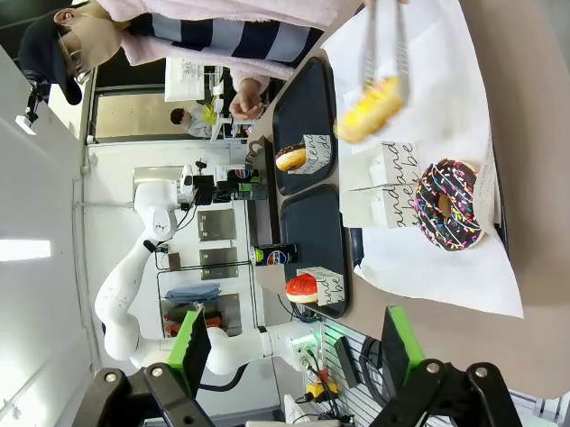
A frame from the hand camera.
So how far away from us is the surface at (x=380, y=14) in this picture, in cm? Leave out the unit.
39.0

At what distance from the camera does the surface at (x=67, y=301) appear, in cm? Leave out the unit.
288.3

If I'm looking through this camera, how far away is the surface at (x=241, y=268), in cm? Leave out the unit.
403.8

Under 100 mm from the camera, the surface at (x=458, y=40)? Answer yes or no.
No

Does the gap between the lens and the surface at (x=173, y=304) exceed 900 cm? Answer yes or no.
No

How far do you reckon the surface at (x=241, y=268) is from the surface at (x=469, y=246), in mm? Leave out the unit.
3882

